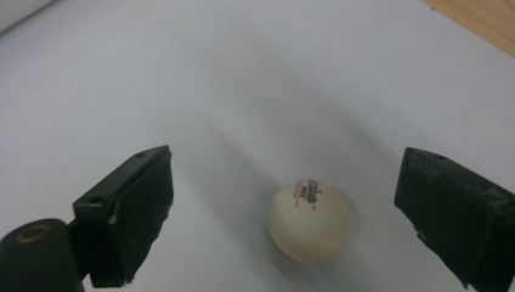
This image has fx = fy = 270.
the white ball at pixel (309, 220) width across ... 4 cm
